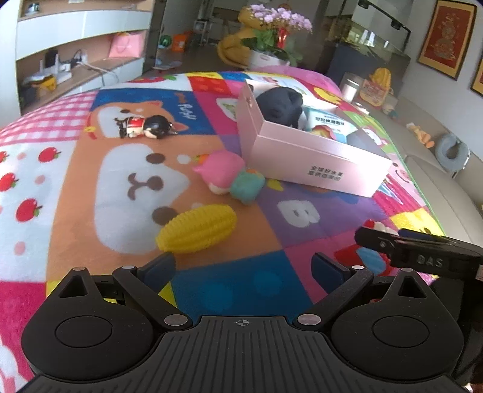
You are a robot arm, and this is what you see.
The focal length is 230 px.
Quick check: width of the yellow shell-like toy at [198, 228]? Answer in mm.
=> approximately 30 mm
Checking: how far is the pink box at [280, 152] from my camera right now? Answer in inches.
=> approximately 9.5 in
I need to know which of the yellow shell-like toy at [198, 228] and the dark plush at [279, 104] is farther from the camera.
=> the dark plush
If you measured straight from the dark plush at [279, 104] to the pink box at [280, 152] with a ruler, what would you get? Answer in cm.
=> approximately 13.4 cm
